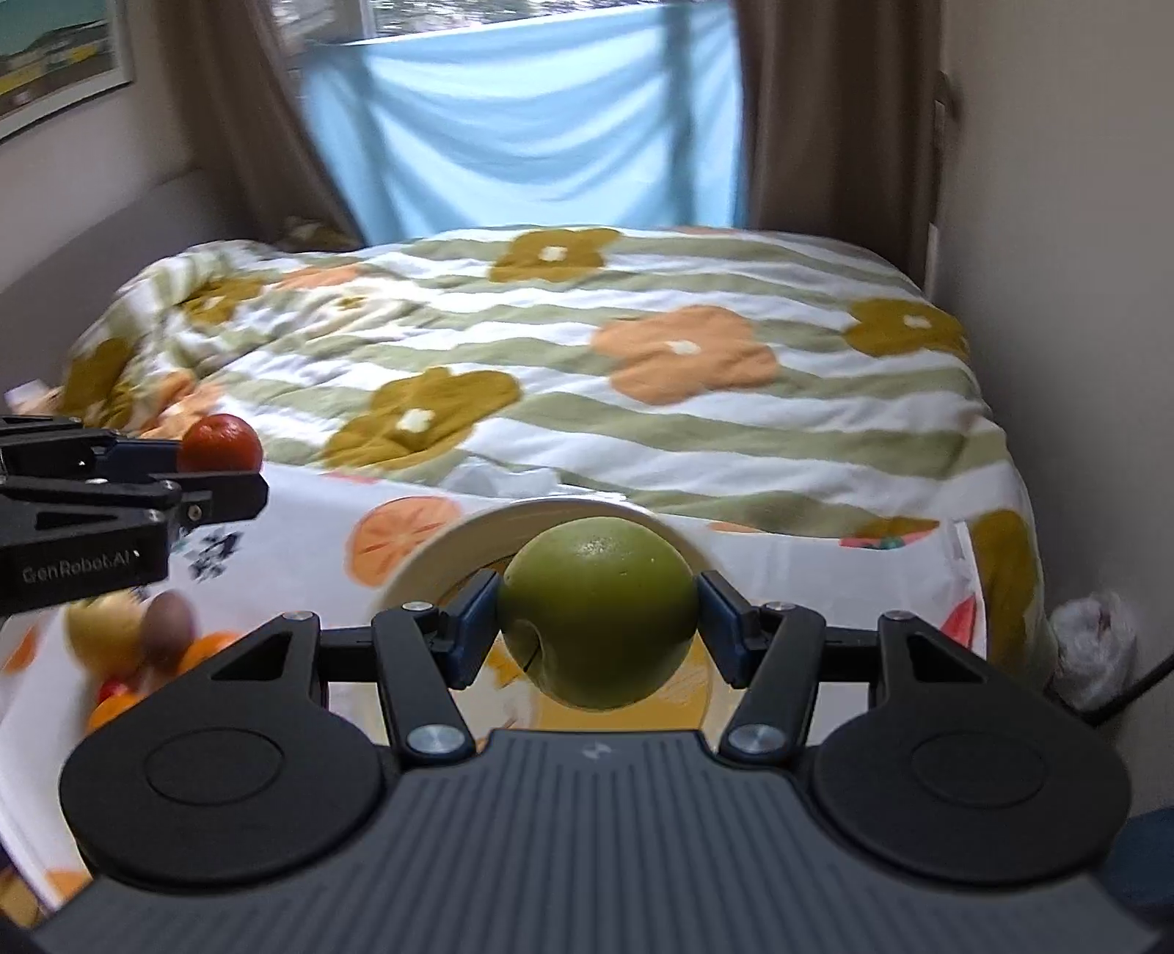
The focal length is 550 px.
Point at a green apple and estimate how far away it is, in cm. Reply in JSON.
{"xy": [599, 613], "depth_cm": 11.4}
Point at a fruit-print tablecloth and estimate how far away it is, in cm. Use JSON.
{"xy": [308, 543], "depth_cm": 35.1}
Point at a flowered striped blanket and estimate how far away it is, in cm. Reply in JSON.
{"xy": [587, 366], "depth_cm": 79.9}
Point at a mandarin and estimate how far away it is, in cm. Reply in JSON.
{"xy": [221, 442], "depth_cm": 16.3}
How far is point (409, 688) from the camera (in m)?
0.07
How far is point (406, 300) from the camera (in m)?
1.05
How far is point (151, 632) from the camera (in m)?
0.26
